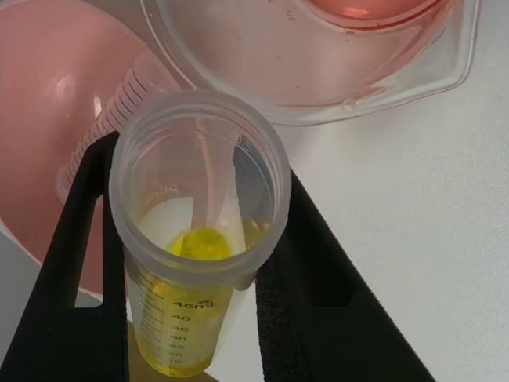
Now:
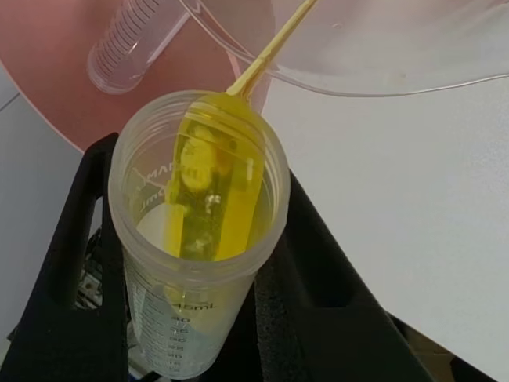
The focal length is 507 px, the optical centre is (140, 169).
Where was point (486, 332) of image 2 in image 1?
out of view
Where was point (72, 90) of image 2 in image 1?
[39, 207]
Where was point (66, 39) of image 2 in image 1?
[38, 159]
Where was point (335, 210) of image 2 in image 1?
hidden
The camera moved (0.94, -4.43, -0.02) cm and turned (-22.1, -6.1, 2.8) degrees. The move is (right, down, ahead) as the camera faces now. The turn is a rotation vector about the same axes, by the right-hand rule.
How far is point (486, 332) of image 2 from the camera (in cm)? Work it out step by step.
Match in image 1: out of view, so can't triangulate
Depth ~ 30.9 cm
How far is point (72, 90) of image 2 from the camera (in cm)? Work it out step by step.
Match in image 1: (39, 207)
Lens distortion: small
Corrected for the turn = (39, 207) rotated by (22.1, 6.1, -2.8) degrees = (89, 11)
Shift in y = 11 - 90 = -79 px
Pixels from centre = 11 - 169 = -158 px
Depth = (focal length * move down - pixels from centre * move ahead) / shift = (507 * (-4.43) - (-158) * (-0.02)) / (-79) = (-2246.01 - 3.16) / (-79) = -2249.17 / (-79) = 28.5 cm
